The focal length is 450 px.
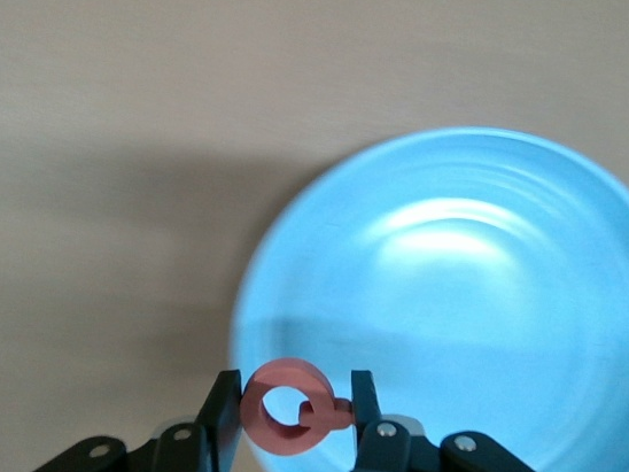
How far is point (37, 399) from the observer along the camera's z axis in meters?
0.22

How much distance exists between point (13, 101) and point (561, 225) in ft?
0.84

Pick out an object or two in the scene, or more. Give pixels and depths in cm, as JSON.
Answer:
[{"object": "blue plate", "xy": [505, 301], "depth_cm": 20.6}]

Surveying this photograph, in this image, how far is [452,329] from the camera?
0.21 metres

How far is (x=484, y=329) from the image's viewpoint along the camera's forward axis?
0.21 meters

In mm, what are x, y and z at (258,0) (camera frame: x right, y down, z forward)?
(-25, -105, 197)

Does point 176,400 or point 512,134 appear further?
point 176,400

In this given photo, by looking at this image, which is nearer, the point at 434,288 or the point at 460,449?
the point at 460,449

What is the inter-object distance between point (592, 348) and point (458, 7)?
17.0 cm

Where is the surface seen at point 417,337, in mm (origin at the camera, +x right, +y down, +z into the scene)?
(48, 47, 208)

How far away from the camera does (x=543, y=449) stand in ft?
0.69

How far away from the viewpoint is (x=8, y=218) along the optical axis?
0.681 ft

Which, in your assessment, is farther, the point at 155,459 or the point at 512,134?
the point at 512,134

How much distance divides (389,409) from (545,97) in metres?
0.16

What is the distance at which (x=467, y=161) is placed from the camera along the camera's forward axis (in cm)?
18.8

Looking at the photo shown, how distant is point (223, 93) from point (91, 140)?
64 millimetres

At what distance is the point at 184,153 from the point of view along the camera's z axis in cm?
20.4

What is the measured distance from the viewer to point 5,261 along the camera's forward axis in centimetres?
20.9
